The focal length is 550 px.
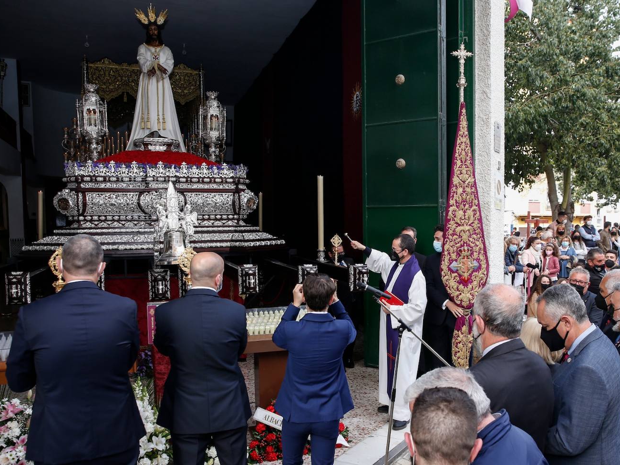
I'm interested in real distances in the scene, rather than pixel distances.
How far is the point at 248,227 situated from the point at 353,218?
5.04ft

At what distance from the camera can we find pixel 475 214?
5072 mm

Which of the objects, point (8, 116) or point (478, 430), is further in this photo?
point (8, 116)

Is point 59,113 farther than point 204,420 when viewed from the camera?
Yes

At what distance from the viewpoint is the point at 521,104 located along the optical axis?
12.5 metres

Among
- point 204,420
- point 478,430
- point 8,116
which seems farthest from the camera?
point 8,116

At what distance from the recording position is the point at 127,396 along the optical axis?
246cm

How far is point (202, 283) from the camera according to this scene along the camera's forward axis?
2.69 metres

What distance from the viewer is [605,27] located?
538 inches

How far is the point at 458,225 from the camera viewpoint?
16.5 ft

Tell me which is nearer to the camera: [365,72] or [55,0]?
[365,72]

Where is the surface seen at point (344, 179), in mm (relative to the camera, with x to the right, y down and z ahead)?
(482, -744, 7676)

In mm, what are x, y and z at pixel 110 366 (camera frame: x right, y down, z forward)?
(-854, 574, 2357)

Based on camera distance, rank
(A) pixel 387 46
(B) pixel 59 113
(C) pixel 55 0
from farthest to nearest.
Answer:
(B) pixel 59 113, (C) pixel 55 0, (A) pixel 387 46

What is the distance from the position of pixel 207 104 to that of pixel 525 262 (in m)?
6.01

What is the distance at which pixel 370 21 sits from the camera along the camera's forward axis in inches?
239

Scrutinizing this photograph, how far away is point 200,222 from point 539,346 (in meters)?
4.51

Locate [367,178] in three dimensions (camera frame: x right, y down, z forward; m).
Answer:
(0.64, -0.60, 6.14)

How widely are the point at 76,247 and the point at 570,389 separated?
214cm

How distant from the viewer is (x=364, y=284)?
335 cm

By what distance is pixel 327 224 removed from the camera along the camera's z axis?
28.1 feet

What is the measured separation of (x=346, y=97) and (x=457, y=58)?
2150 mm

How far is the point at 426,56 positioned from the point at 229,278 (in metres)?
3.17
